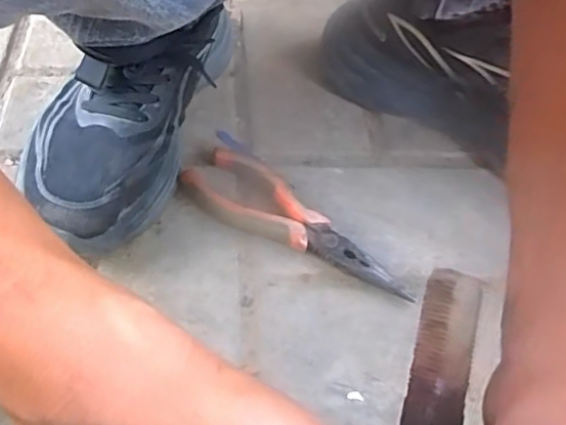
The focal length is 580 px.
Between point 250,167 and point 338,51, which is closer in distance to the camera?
point 250,167

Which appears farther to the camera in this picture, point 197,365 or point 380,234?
point 380,234

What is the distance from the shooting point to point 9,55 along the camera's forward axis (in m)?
0.469

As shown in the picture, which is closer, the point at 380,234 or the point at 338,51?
the point at 380,234

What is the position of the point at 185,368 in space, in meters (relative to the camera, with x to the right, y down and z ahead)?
(-0.025, 0.038, 0.147)

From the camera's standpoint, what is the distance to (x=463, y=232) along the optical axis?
1.352 ft

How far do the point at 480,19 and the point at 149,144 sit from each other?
217 millimetres

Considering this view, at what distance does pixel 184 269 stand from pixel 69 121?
12.5 cm

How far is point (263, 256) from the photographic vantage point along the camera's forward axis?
0.384 m

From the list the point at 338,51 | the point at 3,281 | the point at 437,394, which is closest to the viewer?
the point at 3,281

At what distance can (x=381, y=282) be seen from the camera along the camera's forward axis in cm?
37.4

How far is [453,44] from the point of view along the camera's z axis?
0.397 meters

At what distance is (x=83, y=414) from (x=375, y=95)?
369 millimetres

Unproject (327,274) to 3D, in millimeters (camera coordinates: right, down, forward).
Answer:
(22, 37, 379)

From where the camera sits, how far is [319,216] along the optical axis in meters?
0.388

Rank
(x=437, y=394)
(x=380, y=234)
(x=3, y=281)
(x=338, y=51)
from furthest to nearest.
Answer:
(x=338, y=51), (x=380, y=234), (x=437, y=394), (x=3, y=281)

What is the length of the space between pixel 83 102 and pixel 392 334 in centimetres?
23.8

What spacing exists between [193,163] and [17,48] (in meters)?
0.210

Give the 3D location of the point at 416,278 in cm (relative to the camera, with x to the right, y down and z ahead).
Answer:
(7.6, 3.8, 39.3)

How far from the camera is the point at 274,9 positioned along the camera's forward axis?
1.753ft

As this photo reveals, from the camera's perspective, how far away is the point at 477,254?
40.3 cm

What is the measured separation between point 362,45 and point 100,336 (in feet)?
1.190

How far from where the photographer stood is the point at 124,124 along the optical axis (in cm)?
35.6
